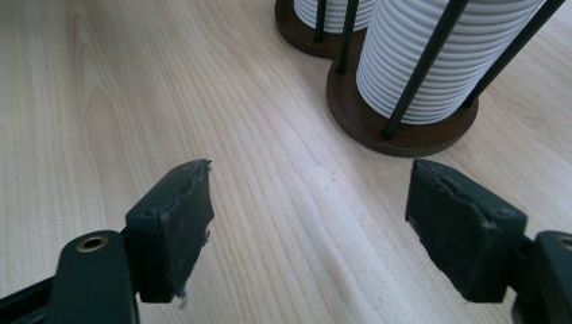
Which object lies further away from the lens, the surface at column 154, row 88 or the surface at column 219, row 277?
the surface at column 154, row 88
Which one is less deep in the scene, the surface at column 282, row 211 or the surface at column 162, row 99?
the surface at column 282, row 211
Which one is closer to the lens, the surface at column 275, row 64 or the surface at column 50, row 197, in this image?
the surface at column 50, row 197
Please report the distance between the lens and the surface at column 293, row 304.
16.0 cm
